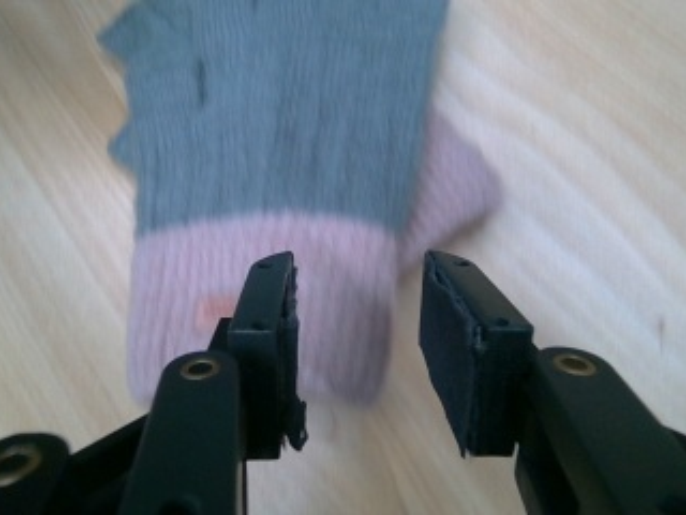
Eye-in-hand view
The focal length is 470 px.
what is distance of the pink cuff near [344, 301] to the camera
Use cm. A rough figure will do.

14cm

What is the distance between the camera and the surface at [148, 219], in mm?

150mm

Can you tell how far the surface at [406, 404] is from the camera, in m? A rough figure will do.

0.15m

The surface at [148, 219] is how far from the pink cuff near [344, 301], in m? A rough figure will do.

0.07m

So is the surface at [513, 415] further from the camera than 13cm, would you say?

nope

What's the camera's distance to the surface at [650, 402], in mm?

147mm

